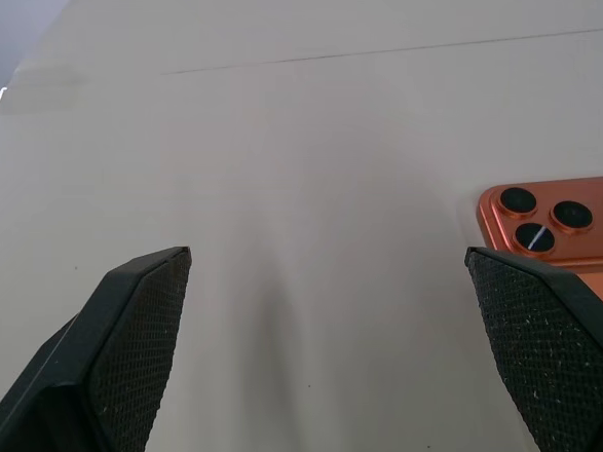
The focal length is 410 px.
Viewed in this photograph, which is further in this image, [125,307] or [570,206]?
[570,206]

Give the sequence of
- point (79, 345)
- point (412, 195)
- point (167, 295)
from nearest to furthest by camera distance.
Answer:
point (79, 345), point (167, 295), point (412, 195)

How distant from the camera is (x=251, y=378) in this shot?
144mm

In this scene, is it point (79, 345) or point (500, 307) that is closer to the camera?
point (79, 345)

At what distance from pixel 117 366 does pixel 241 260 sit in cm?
11.2

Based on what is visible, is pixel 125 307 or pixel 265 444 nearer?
pixel 125 307

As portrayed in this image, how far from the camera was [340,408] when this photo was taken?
0.134m

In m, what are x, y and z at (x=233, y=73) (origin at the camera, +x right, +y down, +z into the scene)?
(-0.045, -0.102, 0.268)

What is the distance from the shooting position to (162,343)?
3.18 inches

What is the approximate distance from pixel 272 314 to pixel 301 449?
48 millimetres

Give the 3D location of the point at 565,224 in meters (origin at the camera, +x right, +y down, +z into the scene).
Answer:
(0.104, -0.001, 0.161)

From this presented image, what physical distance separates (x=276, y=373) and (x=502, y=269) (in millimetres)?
89

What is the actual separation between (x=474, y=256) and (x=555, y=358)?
34 mm

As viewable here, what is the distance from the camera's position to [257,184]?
7.86 inches

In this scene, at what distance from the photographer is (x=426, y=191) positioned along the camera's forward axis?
190 millimetres

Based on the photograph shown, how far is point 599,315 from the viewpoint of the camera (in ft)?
0.212

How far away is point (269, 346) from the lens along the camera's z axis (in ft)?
0.493

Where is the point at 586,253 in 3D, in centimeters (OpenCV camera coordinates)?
(10.8, 1.0, 15.4)

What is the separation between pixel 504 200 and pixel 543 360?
11.0cm

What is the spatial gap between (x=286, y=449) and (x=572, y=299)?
0.325 feet

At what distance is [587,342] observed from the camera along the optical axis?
0.061 meters

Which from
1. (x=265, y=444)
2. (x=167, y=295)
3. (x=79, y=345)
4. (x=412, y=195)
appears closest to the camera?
(x=79, y=345)

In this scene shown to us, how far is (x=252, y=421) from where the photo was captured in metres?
0.135
